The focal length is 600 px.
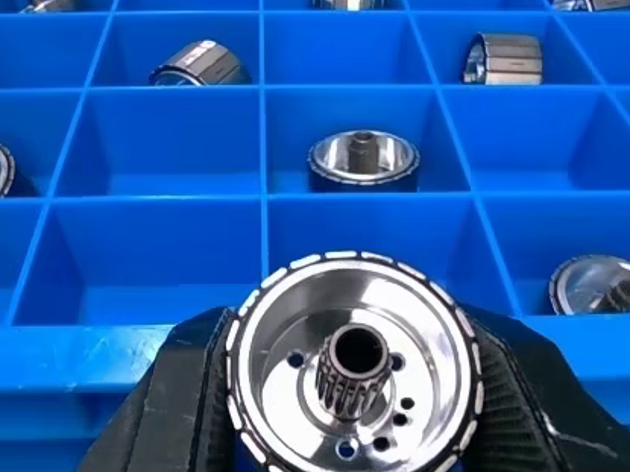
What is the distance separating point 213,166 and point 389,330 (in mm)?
119

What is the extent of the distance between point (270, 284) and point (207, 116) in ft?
0.350

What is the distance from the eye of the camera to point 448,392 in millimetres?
83

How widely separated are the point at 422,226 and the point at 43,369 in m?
0.098

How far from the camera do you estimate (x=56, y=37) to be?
0.205 m

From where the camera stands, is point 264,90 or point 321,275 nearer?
point 321,275

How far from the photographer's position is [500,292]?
0.134 meters

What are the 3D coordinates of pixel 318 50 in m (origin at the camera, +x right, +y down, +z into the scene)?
(0.001, -0.066, 0.217)

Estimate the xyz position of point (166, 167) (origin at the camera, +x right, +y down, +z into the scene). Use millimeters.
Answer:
(-49, -22, 194)

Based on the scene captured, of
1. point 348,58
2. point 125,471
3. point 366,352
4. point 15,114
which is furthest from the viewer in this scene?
point 348,58

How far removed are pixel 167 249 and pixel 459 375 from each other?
95 mm

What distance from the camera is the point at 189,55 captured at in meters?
0.195

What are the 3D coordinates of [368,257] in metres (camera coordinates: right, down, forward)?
(0.008, 0.003, 0.094)

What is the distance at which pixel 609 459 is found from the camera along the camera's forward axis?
0.213 ft

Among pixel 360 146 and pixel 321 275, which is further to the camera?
pixel 360 146

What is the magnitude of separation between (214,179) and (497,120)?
0.092 metres

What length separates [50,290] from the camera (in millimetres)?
138

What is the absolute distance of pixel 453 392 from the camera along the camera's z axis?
0.082 metres

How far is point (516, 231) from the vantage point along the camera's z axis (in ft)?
0.533

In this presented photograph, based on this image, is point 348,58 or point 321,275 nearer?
point 321,275

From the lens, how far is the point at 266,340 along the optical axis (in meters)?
0.088

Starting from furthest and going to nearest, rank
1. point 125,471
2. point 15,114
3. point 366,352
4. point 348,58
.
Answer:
point 348,58
point 15,114
point 366,352
point 125,471
